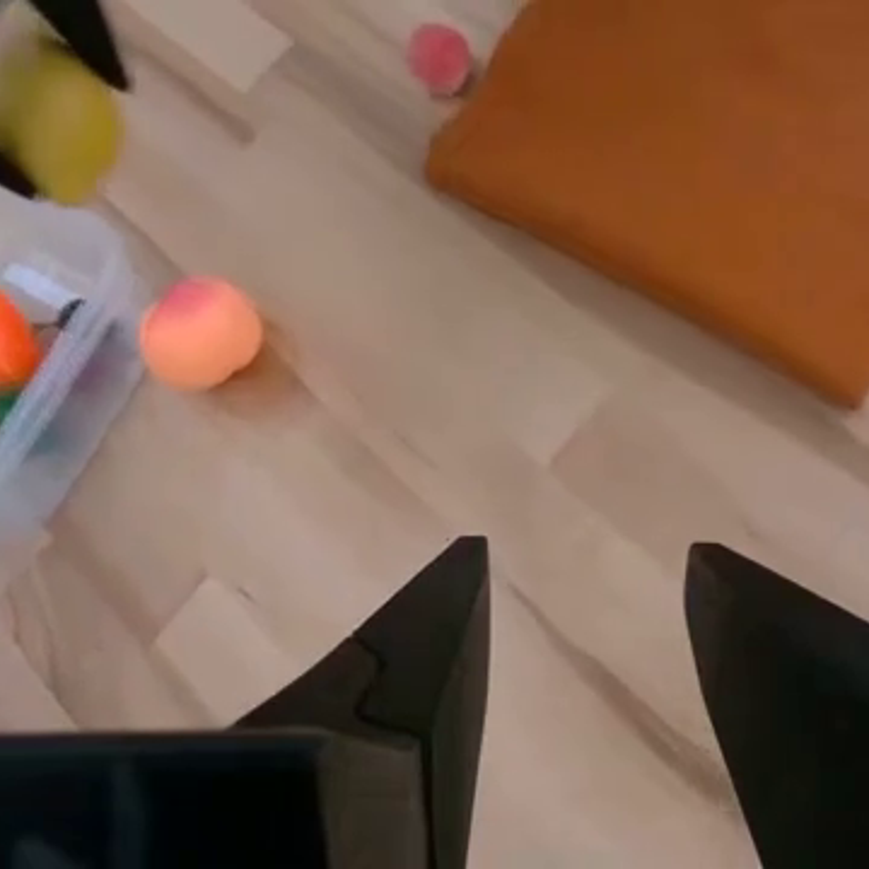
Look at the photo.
Which direction, as seen by the camera, would carry the lemon away from the peach-pink ball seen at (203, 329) rather than toward it: left or right?
=> left
Which way should a wrist camera swing, right or left, to re-center its view from the lemon to the peach-pink ball?
=> right
If you swept your eyes down from the top edge of the picture, which of the lemon or the peach-pink ball would you come to first?
=> the lemon
